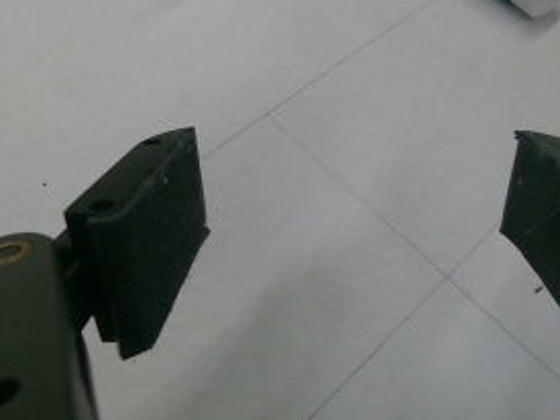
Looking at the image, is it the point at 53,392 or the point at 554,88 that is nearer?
the point at 53,392

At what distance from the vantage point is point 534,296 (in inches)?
5.30

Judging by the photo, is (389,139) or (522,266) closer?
(522,266)

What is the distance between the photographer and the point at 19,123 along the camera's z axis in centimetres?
18.7

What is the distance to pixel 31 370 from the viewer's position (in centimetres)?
5.6

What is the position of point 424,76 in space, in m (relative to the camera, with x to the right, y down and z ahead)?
(0.061, -0.057, 0.181)

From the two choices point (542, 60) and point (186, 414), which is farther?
point (542, 60)

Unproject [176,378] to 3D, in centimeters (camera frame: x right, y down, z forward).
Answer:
(-3.0, 4.9, 13.5)

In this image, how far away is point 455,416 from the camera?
0.12 m

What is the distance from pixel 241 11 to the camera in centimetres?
20.9

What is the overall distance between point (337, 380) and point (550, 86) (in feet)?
0.48

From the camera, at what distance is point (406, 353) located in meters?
0.13

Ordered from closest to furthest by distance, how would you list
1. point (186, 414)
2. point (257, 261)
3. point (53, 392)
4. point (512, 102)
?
point (53, 392), point (186, 414), point (257, 261), point (512, 102)

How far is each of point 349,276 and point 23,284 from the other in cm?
9.7

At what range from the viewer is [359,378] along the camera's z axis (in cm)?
12.9

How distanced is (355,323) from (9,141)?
0.15 m

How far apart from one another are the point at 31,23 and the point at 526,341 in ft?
0.80

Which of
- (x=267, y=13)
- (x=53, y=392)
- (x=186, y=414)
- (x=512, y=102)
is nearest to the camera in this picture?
(x=53, y=392)

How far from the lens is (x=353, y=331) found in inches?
5.35

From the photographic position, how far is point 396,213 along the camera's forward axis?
15.3 centimetres

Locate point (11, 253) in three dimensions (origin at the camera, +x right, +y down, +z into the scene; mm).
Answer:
(-44, 7, 77)

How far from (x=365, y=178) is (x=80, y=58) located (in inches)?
5.41

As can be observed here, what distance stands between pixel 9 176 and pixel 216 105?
81 mm
